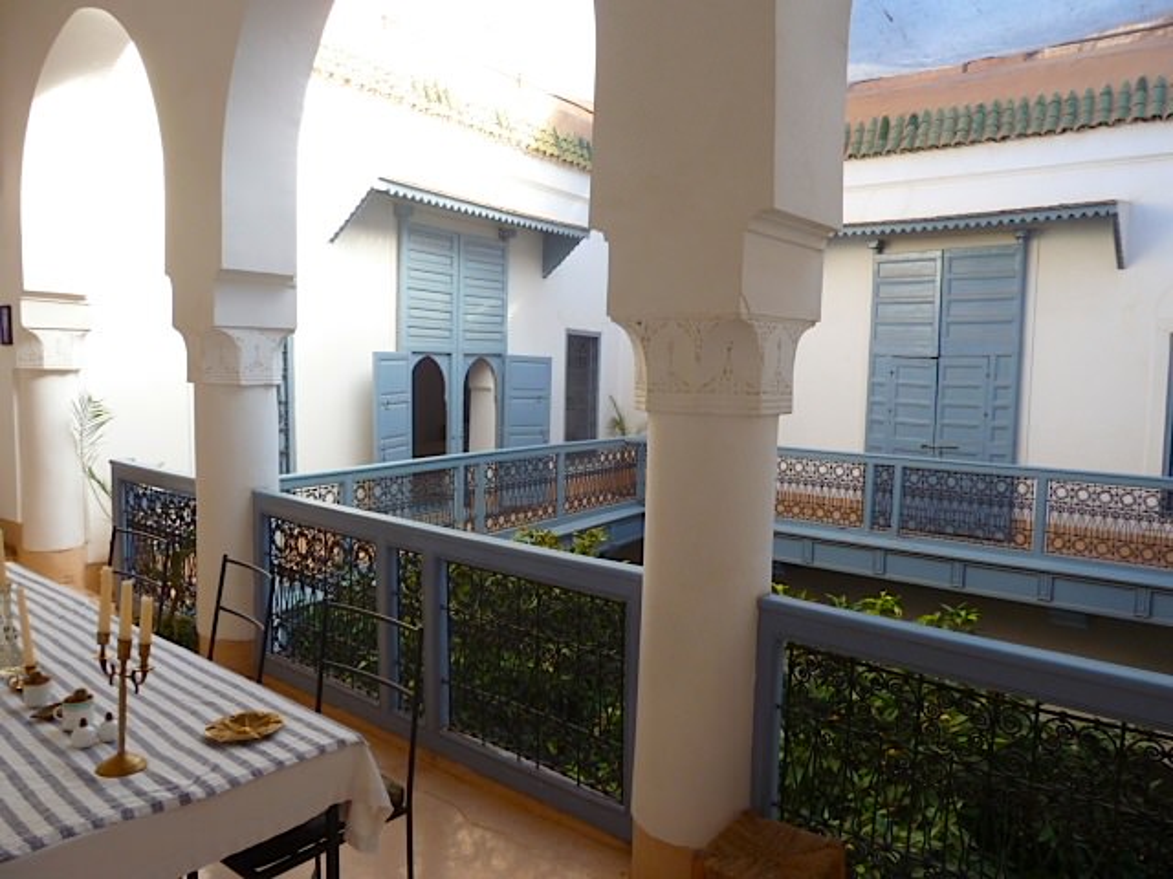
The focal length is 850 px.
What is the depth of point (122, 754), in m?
1.682
